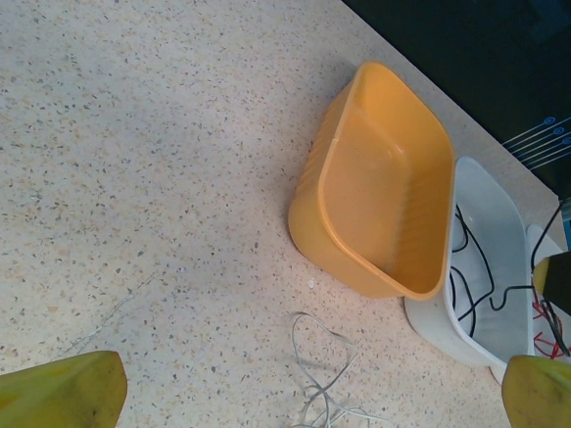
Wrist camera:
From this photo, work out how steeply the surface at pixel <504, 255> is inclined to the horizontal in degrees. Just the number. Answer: 88
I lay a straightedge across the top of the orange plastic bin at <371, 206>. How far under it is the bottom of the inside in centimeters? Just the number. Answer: 6.3
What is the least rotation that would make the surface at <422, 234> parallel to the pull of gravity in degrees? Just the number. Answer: 5
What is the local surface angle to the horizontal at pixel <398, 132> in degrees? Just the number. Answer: 80
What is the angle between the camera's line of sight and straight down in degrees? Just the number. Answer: 40
